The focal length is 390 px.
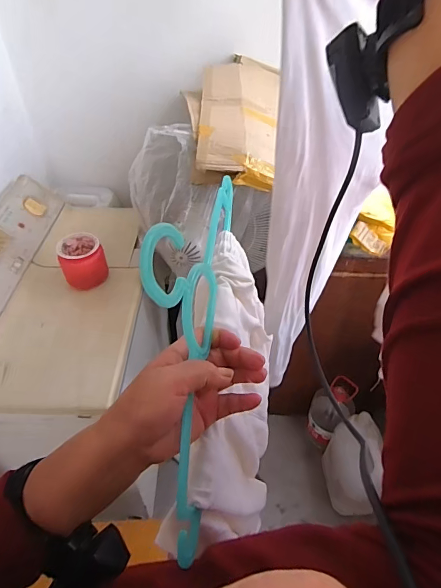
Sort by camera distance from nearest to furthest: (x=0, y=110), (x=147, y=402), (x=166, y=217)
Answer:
(x=147, y=402) < (x=166, y=217) < (x=0, y=110)

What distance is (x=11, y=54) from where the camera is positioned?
119.9 centimetres

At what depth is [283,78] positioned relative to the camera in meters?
0.393

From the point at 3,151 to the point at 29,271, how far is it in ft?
1.429

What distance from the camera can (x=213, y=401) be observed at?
0.341 metres

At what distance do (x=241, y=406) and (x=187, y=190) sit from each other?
0.610 m

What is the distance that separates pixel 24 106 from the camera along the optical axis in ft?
4.186

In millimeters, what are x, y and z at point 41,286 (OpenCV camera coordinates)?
(-451, -19, 981)

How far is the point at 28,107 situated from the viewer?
4.201 ft

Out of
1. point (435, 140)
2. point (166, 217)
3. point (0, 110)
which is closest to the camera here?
point (435, 140)

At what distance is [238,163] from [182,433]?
0.597 metres

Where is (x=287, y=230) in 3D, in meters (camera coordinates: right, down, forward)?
(0.101, -0.096, 0.586)

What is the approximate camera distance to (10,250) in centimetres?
103.2

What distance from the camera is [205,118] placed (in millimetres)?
874

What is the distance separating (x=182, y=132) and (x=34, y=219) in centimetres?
55.6

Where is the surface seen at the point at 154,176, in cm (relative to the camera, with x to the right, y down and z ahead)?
(-14.8, -26.3, 86.7)

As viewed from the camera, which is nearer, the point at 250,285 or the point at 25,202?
the point at 250,285

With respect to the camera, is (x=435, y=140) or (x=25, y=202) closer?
(x=435, y=140)

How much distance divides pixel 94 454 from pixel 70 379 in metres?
0.633

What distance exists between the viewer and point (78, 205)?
50.96 inches

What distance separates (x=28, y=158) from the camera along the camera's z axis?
4.239 feet

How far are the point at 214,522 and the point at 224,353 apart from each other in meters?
0.159
